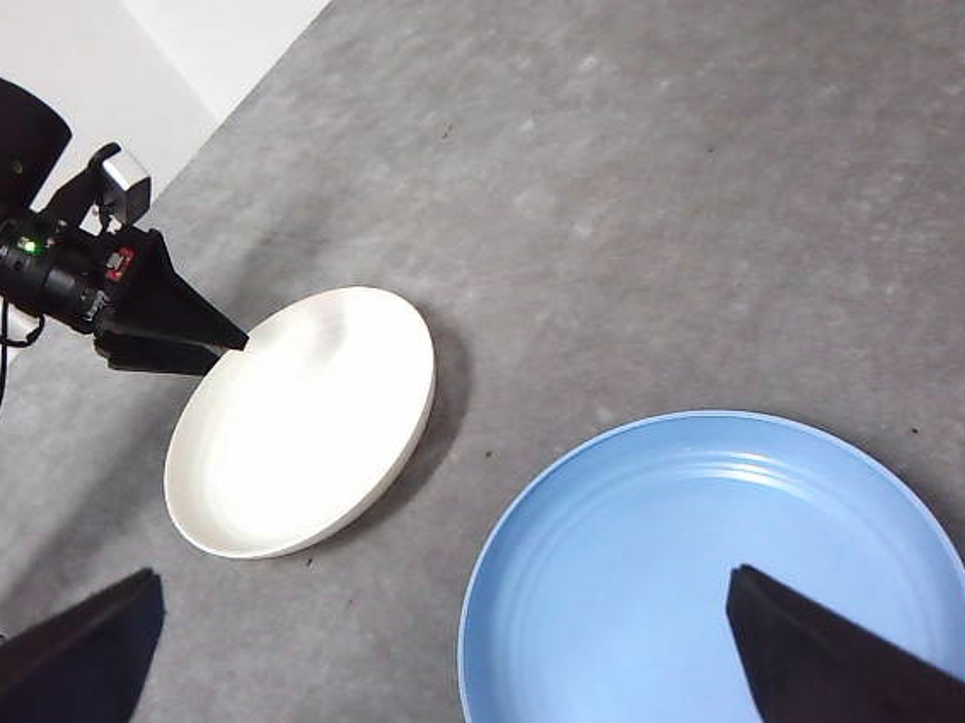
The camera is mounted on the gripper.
### Compute the depth of the white plate at <304, 422> in camera coordinates.
About 50.7 cm

### If I wanted my jaws lined up with the blue plate at <607, 703>, how far would I slide sideways?
Right: 6.7 cm

### What's the left-right separation from the fingertips to the white plate at <304, 422>?
Left: 9.3 cm

### The blue plate at <607, 703>: still ahead of the fingertips after they advance 35 cm in the direction they face? Yes or no?
No

### In the hand cam, gripper up or down to aim squarely at the blue plate at <607, 703>?
Down

